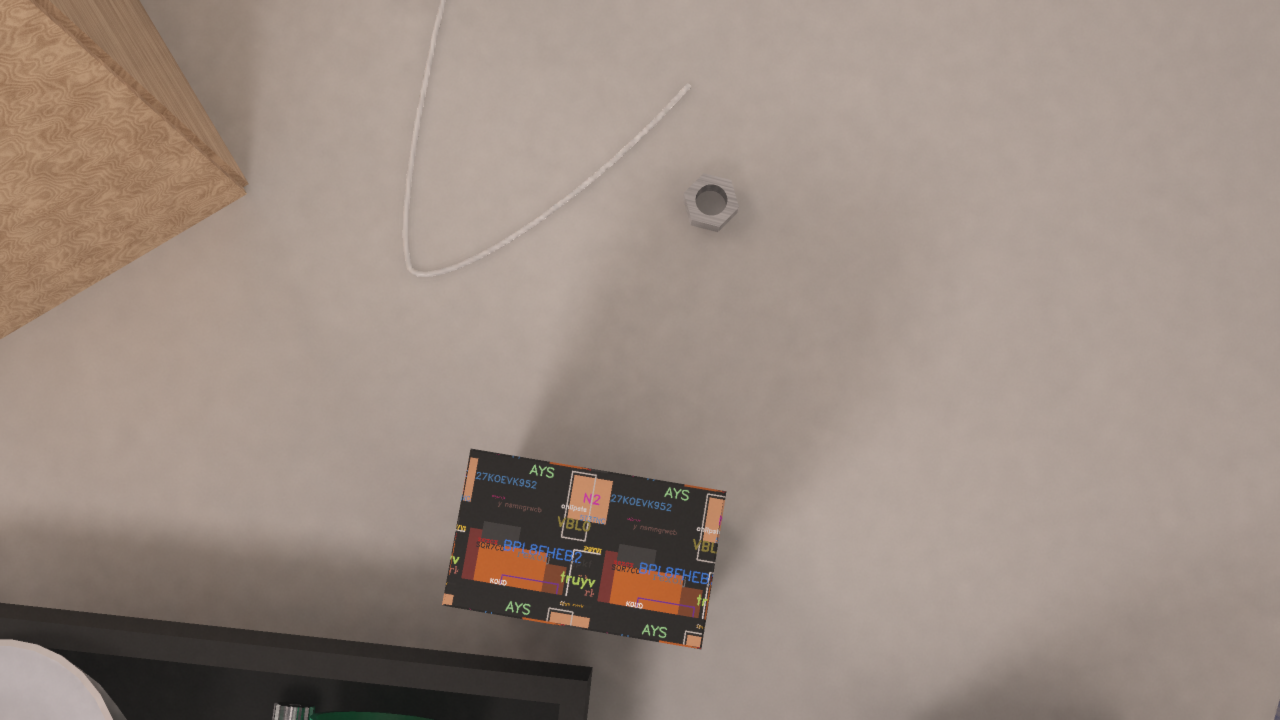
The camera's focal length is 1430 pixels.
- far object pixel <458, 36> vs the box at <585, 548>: pixel <458, 36>
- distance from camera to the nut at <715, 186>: 74.7 cm
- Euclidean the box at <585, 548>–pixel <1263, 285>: 41.5 cm
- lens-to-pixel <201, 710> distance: 72.0 cm
